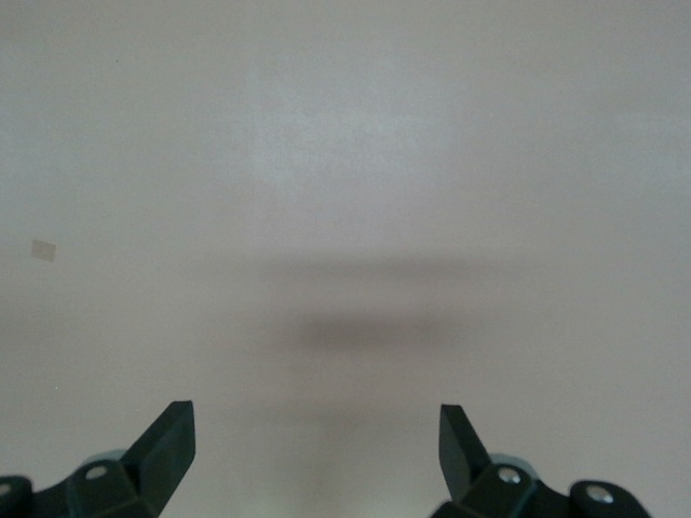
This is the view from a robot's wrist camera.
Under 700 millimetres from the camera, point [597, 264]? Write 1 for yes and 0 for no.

1

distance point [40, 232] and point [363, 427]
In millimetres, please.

504

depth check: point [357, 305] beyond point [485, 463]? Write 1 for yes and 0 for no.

1

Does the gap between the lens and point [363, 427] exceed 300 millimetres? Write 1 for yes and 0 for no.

1

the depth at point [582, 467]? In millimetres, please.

593

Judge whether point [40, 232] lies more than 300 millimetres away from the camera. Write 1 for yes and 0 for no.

1

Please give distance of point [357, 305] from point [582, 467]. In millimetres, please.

402

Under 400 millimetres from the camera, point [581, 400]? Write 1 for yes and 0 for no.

0

